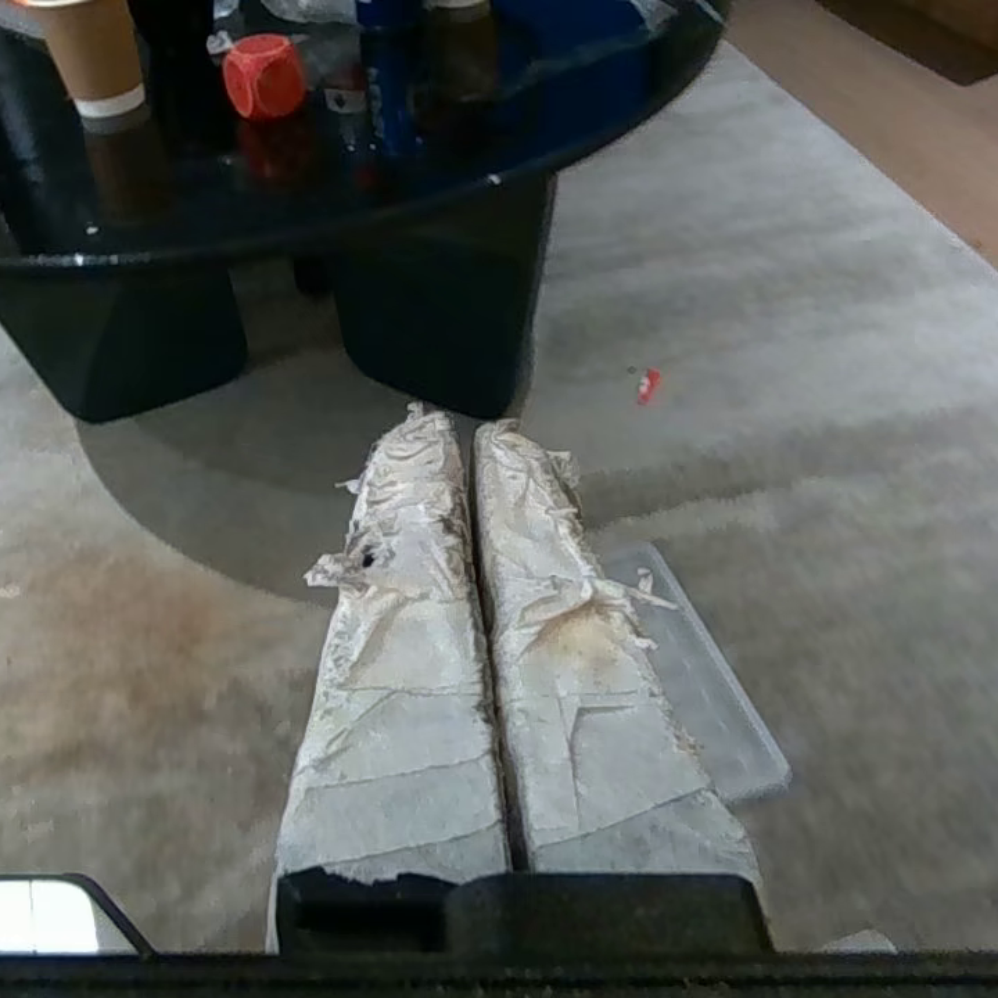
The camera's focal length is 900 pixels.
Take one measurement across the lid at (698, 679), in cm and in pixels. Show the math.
Actual span ≈ 27.9 cm
Opposite edges: (622, 544), (764, 796)
Span in the image = sqrt((764 - 622)^2 + (796 - 544)^2) = 289 px
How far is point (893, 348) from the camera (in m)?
1.07
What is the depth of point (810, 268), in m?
1.20
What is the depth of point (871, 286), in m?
1.16
